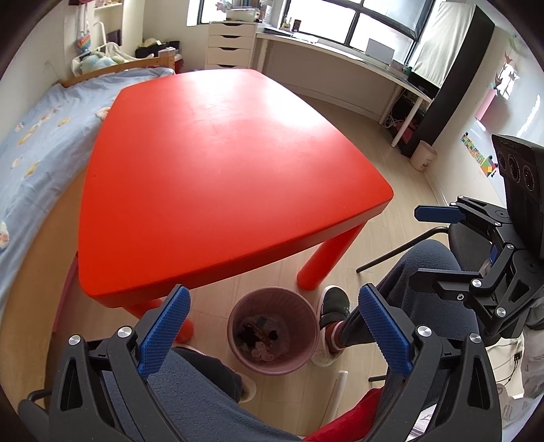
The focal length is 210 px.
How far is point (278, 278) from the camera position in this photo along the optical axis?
72.4 cm

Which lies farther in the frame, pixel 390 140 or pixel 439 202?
pixel 390 140

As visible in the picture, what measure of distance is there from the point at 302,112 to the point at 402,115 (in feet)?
5.872

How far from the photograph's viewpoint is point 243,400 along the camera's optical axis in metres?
0.429

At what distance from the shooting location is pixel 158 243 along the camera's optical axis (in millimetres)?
209

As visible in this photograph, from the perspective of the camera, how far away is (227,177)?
0.283 m

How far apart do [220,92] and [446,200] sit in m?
1.652

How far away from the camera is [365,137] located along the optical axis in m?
1.529

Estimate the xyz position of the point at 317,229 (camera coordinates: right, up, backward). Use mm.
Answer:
(54, 1, -262)

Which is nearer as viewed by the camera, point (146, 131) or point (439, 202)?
point (146, 131)

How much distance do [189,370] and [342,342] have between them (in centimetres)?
41.3

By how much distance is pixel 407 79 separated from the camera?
1332 mm

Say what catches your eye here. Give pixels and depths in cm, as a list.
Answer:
- pink wastebasket (273, 331): 59.7 cm
- wooden floor (384, 153): 145.8 cm

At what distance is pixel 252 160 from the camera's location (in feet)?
1.029

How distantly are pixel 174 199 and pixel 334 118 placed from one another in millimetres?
1795

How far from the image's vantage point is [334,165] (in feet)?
1.150

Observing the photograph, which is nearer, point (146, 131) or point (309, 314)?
point (146, 131)

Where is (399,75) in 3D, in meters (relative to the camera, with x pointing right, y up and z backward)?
(1.213, 1.507, -1.334)
